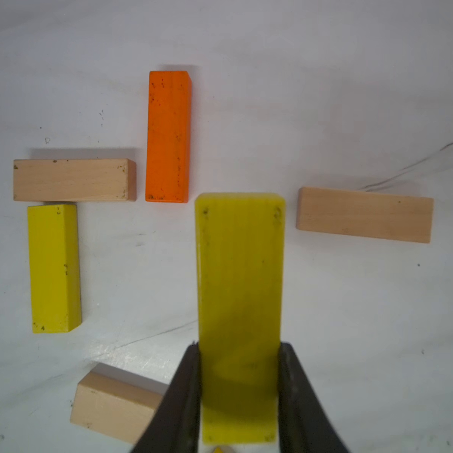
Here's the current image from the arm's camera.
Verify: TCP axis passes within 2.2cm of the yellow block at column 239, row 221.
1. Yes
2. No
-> 2.
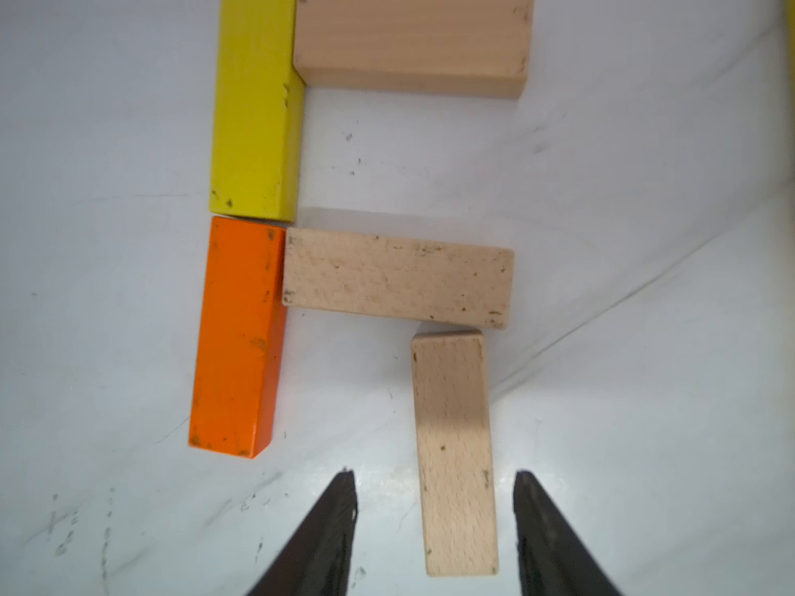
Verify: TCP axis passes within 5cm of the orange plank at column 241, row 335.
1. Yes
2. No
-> 2.
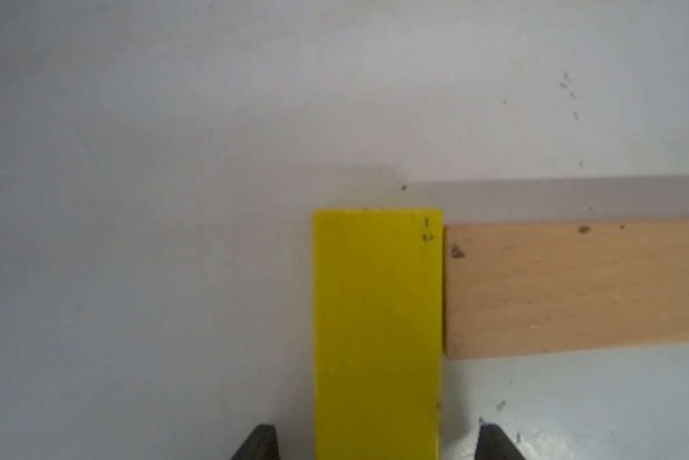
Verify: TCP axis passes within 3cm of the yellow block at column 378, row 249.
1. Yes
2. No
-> 2.
